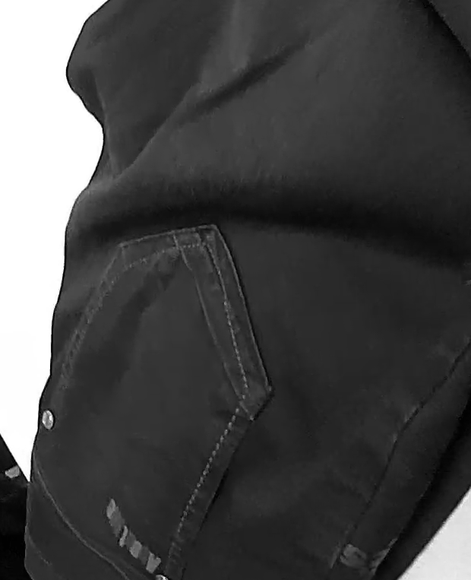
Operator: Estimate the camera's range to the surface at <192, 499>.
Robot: 15.7 cm
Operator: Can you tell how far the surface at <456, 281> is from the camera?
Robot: 10.7 cm
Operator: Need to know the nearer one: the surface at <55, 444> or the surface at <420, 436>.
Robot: The surface at <420, 436>
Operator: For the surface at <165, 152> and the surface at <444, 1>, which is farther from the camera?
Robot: The surface at <165, 152>
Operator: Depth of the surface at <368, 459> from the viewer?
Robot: 11.9 cm
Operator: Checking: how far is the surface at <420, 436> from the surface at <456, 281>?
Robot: 4.2 cm
